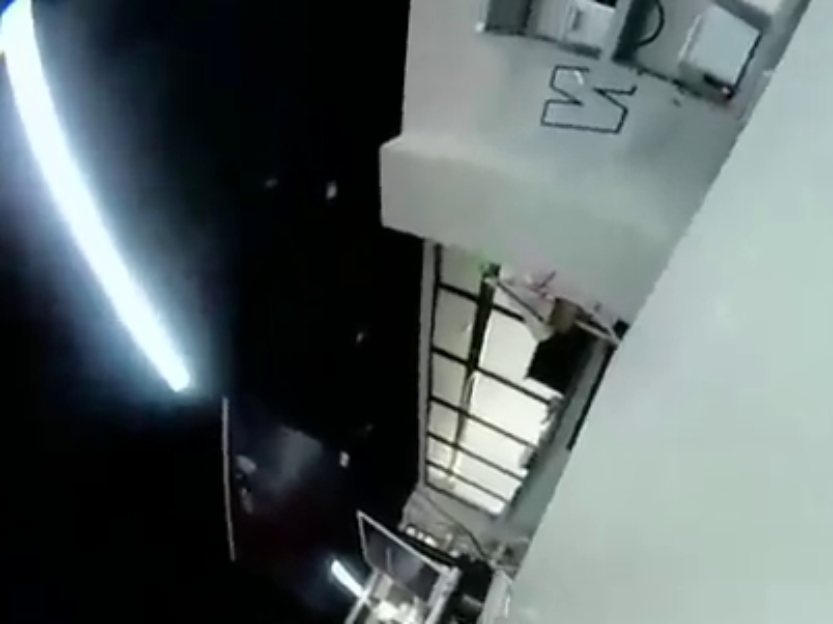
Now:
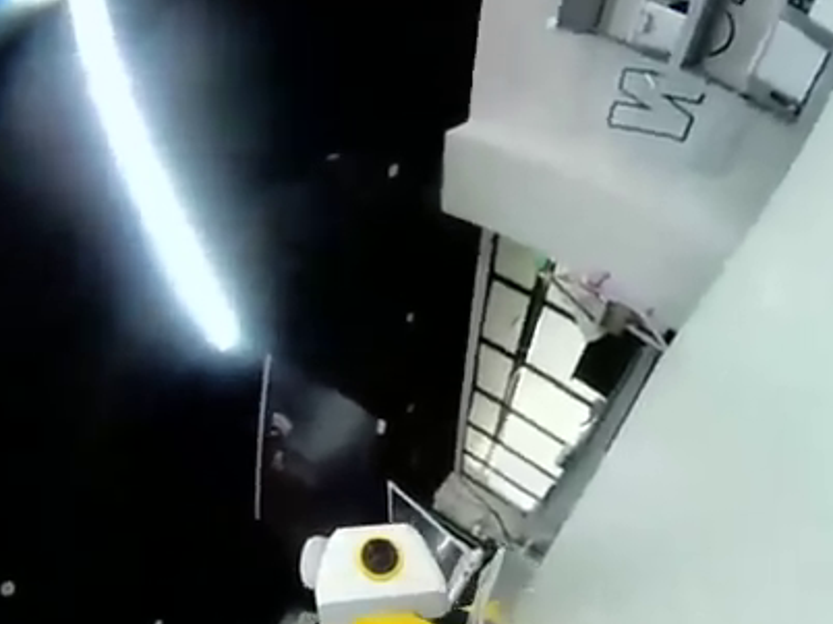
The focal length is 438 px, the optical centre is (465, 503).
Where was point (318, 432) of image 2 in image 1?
[283, 471]
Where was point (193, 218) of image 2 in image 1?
[137, 260]
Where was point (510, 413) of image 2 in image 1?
[469, 419]
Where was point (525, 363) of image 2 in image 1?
[478, 368]
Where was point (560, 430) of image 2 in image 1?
[520, 430]
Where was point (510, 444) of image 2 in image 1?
[472, 450]
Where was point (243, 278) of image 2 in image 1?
[192, 316]
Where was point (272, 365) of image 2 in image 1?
[230, 405]
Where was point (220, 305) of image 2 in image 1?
[173, 345]
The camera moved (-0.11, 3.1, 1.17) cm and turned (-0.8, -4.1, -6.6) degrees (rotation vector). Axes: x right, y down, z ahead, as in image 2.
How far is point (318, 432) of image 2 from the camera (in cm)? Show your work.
Same point in image 1: (283, 471)
Lens distortion: too large to triangulate
Depth by eye ≈ 93.9 cm
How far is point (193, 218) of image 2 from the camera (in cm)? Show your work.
Same point in image 1: (137, 260)
Lens distortion: too large to triangulate
Depth by eye ≈ 149.4 cm
